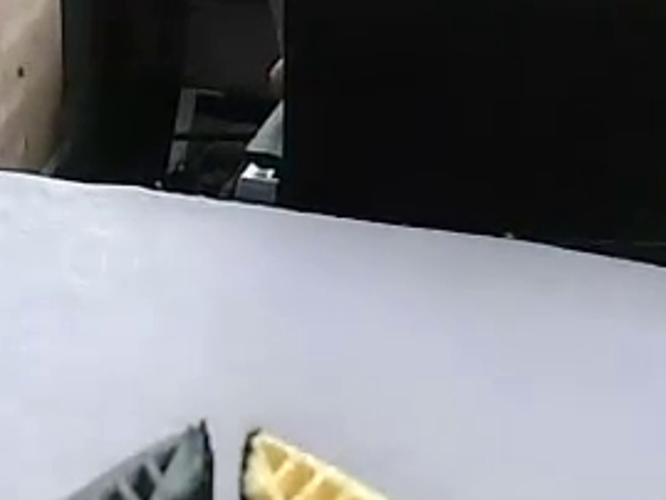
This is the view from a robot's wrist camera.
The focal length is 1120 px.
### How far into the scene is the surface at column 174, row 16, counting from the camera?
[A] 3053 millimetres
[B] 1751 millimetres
B

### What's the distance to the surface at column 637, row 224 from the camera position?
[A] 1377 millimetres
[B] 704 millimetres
B

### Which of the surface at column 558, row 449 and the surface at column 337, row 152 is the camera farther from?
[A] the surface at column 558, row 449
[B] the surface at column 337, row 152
B

